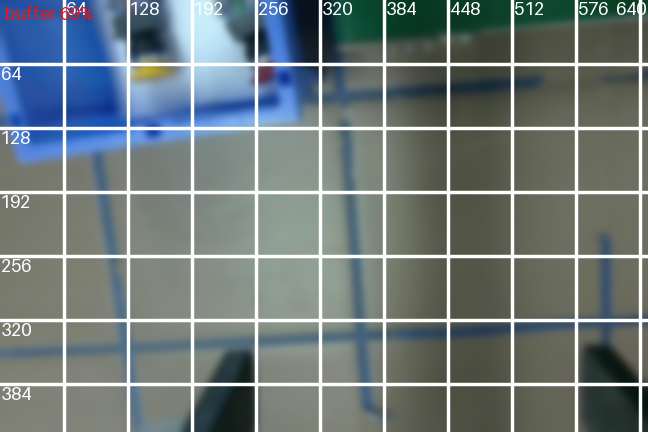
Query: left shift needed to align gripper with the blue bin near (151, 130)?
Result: Yes
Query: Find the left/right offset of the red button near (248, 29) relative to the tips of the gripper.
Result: Left by 4.5 in
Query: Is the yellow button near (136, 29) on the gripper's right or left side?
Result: Left
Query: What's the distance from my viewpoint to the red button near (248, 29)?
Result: About 16.9 in
